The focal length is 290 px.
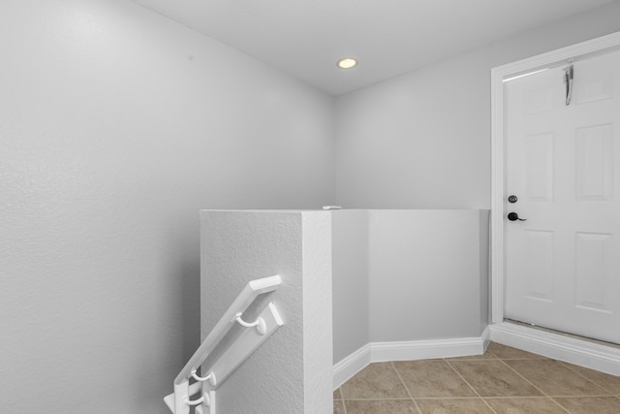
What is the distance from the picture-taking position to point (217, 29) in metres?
2.07

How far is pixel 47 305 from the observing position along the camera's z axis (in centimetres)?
147

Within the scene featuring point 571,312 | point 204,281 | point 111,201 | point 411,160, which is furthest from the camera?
point 411,160

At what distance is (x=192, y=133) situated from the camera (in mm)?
2047

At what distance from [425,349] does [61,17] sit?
2.94m

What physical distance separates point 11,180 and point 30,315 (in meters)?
0.65

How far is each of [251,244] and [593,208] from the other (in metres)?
2.24

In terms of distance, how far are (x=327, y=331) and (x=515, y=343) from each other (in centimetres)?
192

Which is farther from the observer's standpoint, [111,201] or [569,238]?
[569,238]

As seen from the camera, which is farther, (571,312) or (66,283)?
(571,312)

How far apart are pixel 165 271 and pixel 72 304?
48cm

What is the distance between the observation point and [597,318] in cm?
193

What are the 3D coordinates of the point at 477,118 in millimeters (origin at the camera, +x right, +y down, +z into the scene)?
(1324, -699, 2336)

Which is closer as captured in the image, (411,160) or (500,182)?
(500,182)

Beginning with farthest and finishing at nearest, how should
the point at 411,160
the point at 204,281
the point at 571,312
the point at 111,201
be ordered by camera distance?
the point at 411,160, the point at 571,312, the point at 111,201, the point at 204,281

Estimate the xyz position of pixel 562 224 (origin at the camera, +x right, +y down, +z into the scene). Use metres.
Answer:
(1.76, 0.12, 2.05)

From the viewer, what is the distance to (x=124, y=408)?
5.59 feet

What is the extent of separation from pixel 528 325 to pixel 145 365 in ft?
8.75

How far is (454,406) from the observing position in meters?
1.58

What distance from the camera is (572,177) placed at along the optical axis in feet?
6.57

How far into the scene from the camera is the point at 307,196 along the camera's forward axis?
116 inches

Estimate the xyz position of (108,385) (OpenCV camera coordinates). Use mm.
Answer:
(-1130, 997, 1648)

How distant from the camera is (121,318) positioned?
1.70m
